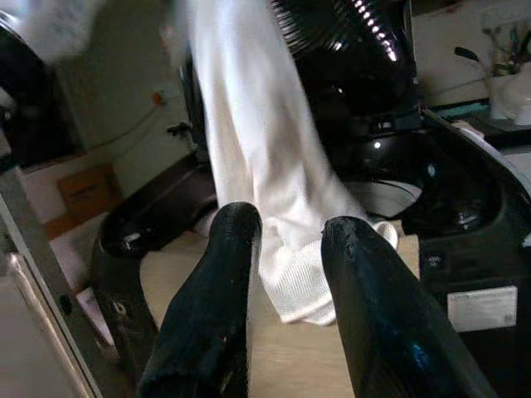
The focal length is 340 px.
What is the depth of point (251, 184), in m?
0.374
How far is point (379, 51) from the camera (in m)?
0.638
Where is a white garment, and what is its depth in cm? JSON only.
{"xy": [265, 166], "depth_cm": 36.5}
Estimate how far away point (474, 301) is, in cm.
33.7
